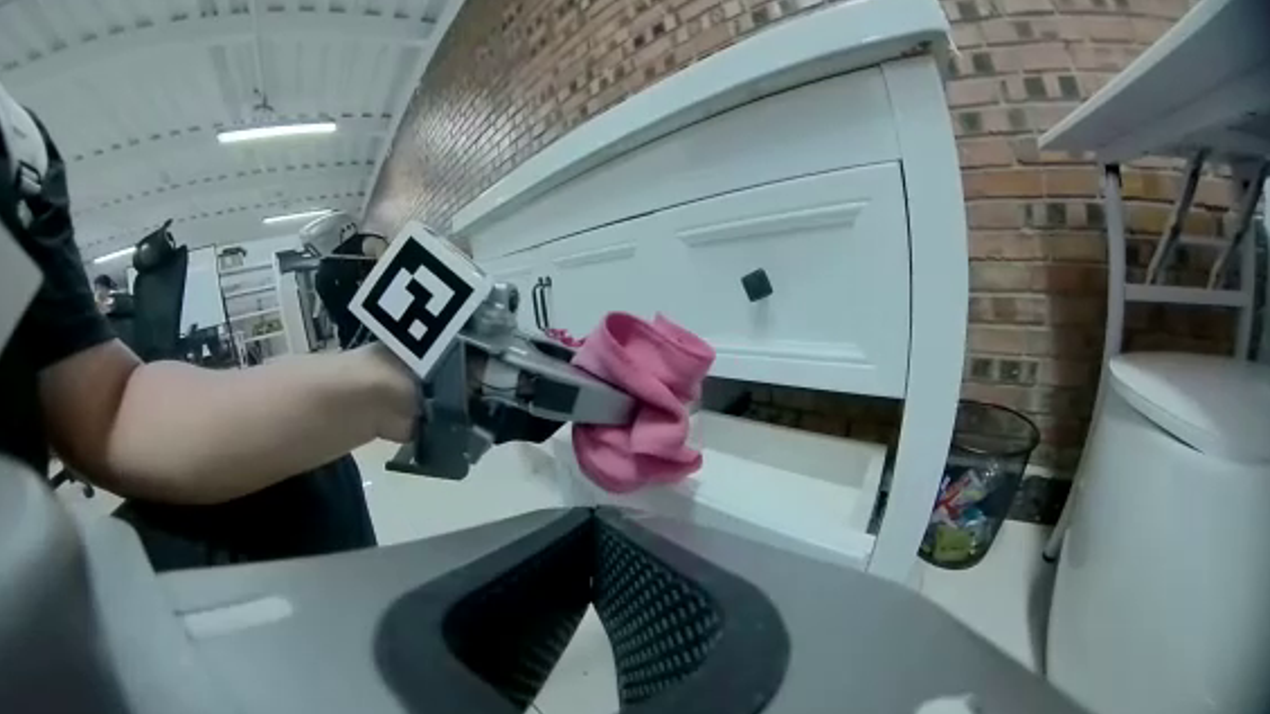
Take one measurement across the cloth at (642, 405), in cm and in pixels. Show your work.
Real size ≈ 11.4 cm
Opposite edges: (642, 318), (642, 487)
Size in pixels = 487 − 318 = 169 px
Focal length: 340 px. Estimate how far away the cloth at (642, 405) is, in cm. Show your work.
Depth = focal length × real size / size in pixels = 340 × 11.4 / 169 = 22.9 cm
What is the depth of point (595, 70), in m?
0.978
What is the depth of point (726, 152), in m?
0.344
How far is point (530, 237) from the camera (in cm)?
67.5
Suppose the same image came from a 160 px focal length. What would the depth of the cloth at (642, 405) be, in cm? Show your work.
Depth = focal length × real size / size in pixels = 160 × 11.4 / 169 = 10.8 cm
